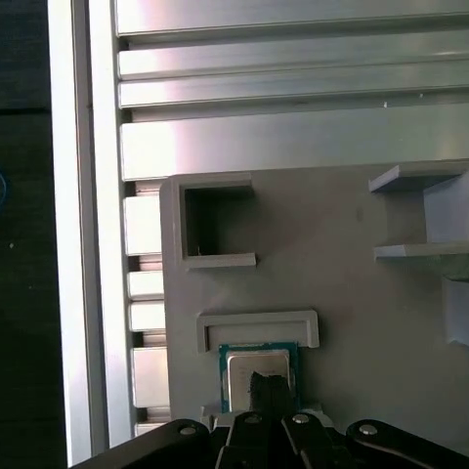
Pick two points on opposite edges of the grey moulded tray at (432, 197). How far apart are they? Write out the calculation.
True span ≈ 3.8 cm
Opposite edges: (422, 162), (428, 255)
Apparent span = √((428 - 422)² + (255 - 162)²) = 93 px
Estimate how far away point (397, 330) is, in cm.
19.4
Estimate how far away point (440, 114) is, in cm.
20.4
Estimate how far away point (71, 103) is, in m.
0.207
